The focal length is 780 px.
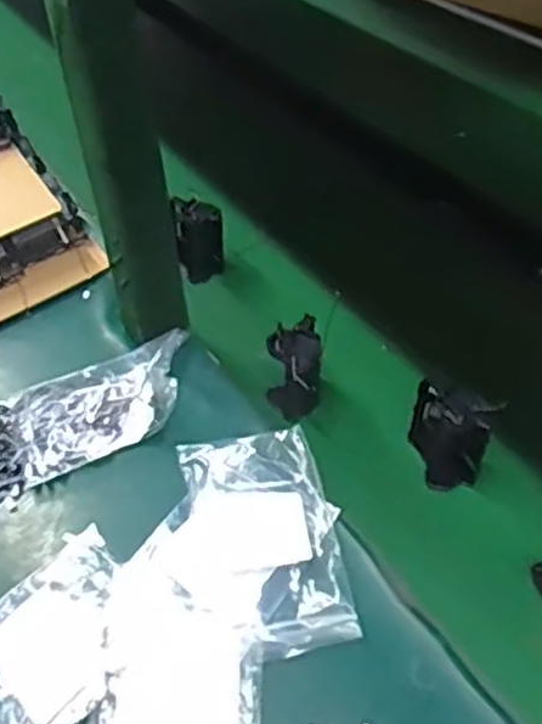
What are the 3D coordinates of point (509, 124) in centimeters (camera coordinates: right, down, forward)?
(27.1, -27.0, 87.7)

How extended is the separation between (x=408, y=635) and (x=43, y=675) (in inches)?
8.63

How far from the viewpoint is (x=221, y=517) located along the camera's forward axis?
0.549m

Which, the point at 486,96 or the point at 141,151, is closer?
the point at 141,151

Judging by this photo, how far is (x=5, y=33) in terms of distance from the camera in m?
1.215

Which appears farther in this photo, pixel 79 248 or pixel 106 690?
pixel 79 248

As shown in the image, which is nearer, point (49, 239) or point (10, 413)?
point (10, 413)

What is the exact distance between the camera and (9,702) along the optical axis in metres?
0.480

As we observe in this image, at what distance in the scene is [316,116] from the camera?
90.7 cm

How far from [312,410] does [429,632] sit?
188 mm

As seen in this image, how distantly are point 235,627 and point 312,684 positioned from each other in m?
0.054

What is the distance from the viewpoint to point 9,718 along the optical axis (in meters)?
0.474

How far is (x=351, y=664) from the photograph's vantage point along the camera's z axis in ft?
1.581

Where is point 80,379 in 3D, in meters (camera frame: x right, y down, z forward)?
(-0.154, 0.013, 0.627)

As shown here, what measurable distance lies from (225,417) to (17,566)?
7.24 inches

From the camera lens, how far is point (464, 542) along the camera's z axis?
1.821 ft

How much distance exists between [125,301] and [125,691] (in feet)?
0.903

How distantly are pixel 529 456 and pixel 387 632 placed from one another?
1.212 feet

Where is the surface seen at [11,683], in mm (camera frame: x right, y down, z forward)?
(-156, 190, 485)

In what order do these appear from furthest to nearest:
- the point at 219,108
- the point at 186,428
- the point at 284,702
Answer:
the point at 219,108
the point at 186,428
the point at 284,702

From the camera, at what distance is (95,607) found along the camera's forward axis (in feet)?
1.673

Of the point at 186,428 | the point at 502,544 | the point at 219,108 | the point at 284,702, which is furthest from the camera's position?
the point at 219,108

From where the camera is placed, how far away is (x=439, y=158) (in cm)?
89.1
